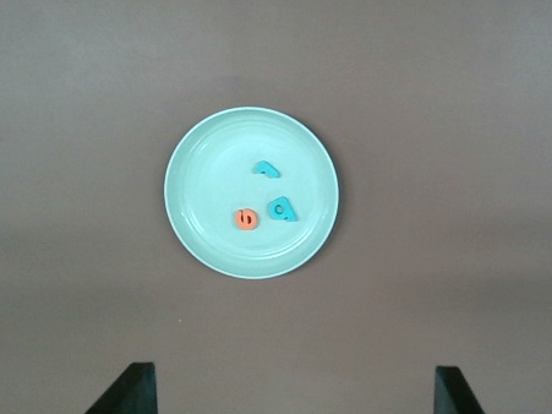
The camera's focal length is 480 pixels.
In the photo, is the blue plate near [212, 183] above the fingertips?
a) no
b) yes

b)

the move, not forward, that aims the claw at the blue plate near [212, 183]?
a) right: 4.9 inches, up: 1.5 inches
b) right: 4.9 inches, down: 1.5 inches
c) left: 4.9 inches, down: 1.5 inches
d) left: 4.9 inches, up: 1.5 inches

d)

